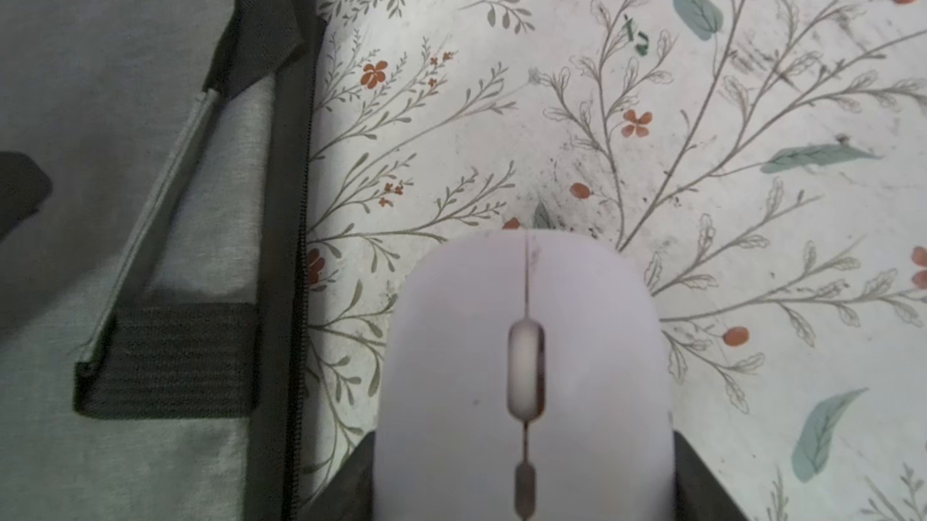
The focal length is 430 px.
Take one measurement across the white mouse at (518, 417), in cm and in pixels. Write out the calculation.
True span ≈ 5.4 cm
Edges: (378, 417), (670, 417)
Span in the image = 670 - 378 = 292 px
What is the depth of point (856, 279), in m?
0.136
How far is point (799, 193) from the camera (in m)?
0.146
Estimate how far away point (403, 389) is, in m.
0.078
